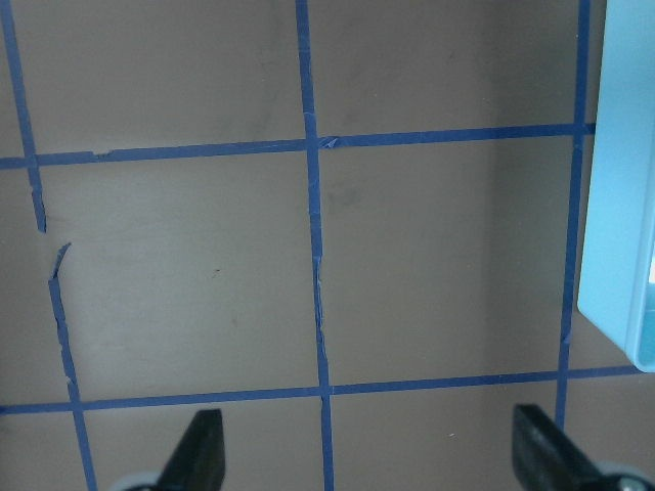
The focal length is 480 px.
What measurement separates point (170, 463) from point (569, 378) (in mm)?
472

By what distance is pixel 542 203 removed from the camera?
0.439 m

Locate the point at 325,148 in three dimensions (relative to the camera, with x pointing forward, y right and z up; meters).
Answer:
(0.423, -0.003, 0.086)

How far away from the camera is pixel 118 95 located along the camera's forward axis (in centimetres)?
40.8

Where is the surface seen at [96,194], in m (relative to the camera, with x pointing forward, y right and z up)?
(0.428, -0.209, 0.046)

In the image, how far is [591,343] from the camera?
0.474 metres

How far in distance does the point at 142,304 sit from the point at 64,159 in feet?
0.484

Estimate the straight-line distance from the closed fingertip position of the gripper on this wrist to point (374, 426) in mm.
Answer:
355

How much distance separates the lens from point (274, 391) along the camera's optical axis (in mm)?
477

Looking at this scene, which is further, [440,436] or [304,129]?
[440,436]

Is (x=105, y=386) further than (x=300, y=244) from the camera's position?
Yes

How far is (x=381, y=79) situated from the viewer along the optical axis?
0.411 metres

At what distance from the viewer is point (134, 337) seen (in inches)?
18.13

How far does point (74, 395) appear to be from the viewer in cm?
47.3

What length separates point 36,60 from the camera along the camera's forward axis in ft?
1.312

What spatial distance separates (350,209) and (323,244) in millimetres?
42

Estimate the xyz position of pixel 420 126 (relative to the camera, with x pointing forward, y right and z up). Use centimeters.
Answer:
(42.1, 8.0, 10.5)

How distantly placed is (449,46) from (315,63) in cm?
11.5

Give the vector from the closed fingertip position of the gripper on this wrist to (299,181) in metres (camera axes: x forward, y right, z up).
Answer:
(0.269, -0.039, 0.115)

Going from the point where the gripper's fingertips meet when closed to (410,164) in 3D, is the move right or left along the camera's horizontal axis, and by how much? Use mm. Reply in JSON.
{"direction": "right", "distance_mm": 61}

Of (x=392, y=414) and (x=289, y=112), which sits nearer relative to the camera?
(x=289, y=112)

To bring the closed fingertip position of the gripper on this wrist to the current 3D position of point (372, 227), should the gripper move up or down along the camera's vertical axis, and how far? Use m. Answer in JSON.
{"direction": "up", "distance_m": 0.074}

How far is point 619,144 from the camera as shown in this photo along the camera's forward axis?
38.6 cm

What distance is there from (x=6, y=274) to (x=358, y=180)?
339 mm

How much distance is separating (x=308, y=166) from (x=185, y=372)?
9.31 inches
